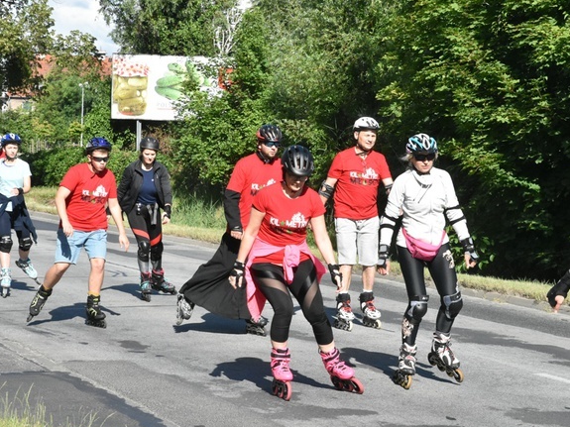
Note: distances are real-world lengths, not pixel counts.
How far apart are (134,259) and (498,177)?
22.2 ft

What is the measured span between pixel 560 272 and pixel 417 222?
35.9 ft

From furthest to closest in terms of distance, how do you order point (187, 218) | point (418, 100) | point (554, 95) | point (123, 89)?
point (123, 89), point (187, 218), point (418, 100), point (554, 95)

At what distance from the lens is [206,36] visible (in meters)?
53.9

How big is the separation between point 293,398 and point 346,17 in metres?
20.9

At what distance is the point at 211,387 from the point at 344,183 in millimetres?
3756

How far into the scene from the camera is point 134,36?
5649 centimetres

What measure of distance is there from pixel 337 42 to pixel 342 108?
1.86 metres

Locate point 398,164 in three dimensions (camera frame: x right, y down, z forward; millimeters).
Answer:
(2826, -1215, 25092)

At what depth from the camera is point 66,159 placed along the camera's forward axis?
47.5 m

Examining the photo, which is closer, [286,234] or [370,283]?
[286,234]

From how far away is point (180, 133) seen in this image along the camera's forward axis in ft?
123

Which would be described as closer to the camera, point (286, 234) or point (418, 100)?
point (286, 234)

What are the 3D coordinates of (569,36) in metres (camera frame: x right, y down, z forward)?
(4.52, -2.82, 15.97)

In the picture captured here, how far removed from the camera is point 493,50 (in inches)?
766

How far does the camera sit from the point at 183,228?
26.1m

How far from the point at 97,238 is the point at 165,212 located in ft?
7.73

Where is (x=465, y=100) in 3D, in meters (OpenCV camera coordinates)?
(3.42, -2.14, 19.04)

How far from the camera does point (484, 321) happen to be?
39.3 feet

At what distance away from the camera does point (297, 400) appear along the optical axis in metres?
7.30

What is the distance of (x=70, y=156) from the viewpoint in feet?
156

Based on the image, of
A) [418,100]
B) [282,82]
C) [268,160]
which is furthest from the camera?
[282,82]
